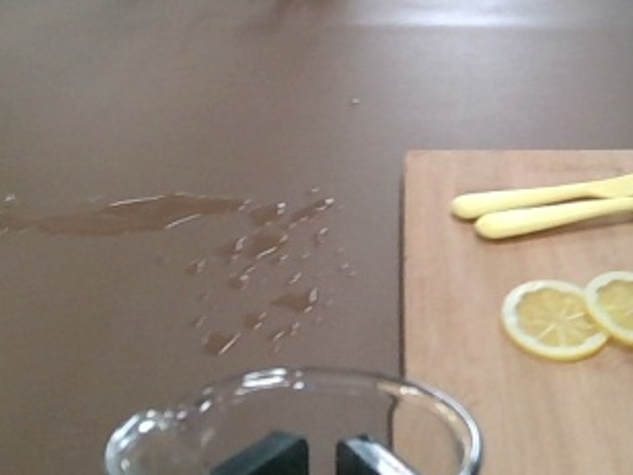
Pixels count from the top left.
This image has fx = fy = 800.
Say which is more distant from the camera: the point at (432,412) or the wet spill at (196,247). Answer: The wet spill at (196,247).
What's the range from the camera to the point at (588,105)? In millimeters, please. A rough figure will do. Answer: ~649mm.
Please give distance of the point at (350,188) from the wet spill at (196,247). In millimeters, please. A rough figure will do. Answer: ~119mm.
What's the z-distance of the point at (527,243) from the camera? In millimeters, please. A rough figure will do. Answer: ~480mm.
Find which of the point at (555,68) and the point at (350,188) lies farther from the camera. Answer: The point at (555,68).
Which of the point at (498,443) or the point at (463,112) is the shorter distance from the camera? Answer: The point at (498,443).
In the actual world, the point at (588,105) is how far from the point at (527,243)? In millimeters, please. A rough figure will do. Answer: ~228mm.
